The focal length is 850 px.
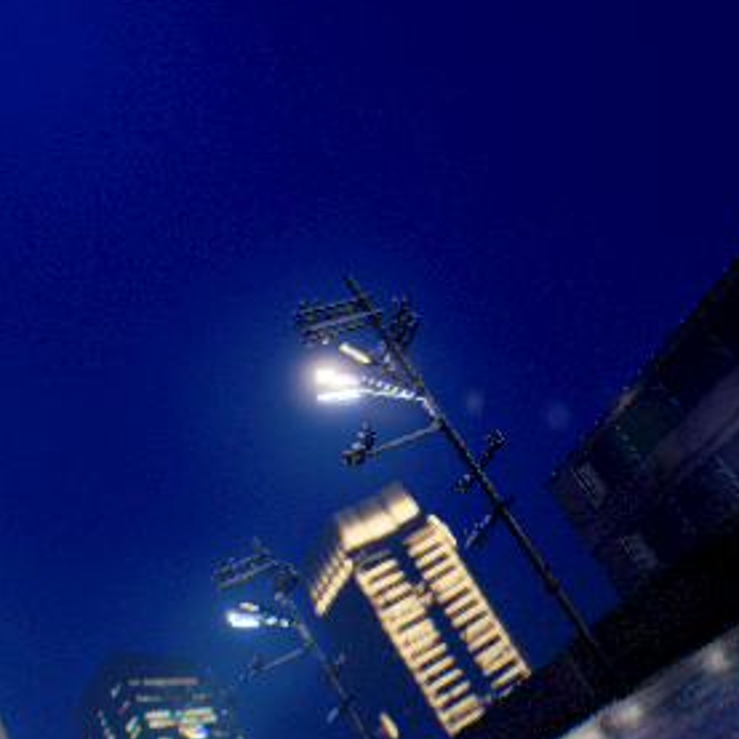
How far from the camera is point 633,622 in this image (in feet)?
45.2

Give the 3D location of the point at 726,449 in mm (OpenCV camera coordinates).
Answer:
(10866, 2474, 24368)

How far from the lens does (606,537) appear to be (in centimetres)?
2910

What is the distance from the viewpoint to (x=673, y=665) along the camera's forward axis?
42.4 feet

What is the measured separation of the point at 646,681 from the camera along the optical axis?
13.7m

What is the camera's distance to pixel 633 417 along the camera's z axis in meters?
27.4

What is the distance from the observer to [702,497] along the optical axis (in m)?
25.7

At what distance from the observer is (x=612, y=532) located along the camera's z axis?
28782mm

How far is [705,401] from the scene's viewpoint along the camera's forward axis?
2381 centimetres

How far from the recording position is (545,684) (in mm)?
16549

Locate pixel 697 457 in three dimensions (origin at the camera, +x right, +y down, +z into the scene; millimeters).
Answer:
(10022, 2730, 24594)
